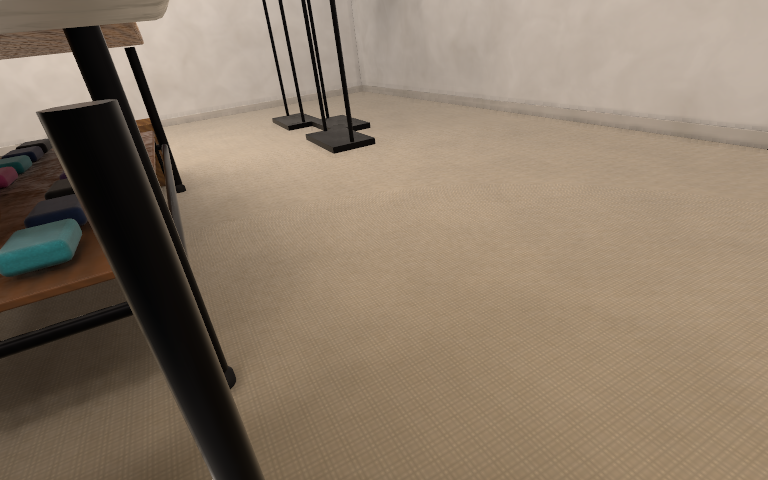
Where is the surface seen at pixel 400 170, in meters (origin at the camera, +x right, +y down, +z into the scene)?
(0.104, -0.438, 2.553)

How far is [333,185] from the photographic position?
243.4 cm

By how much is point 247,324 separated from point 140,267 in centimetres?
107.7

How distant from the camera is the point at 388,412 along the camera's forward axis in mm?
939

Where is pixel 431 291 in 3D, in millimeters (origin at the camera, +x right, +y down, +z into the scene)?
(158, 171, 1350)

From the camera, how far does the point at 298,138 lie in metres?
3.74

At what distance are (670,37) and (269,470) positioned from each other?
3.05 meters

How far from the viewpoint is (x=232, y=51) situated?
17.729ft

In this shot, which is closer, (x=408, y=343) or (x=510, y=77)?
(x=408, y=343)

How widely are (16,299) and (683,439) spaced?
133.7 centimetres

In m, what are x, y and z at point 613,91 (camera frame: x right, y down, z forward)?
(1.614, -1.045, 2.853)

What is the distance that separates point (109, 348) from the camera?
126.4 cm

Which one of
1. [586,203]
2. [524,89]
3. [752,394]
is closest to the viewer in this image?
[752,394]

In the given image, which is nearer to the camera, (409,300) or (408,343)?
(408,343)

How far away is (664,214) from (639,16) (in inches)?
65.33

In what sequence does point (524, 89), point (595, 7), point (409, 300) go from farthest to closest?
point (524, 89)
point (595, 7)
point (409, 300)

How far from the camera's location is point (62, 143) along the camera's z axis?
0.24 metres

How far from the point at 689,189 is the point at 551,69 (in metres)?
1.81

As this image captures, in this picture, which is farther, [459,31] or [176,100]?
[176,100]

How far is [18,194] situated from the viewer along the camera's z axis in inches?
58.00

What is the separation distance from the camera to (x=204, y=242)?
1.90m

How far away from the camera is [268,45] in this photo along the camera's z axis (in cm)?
557.8

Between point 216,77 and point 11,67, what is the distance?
2.12 metres
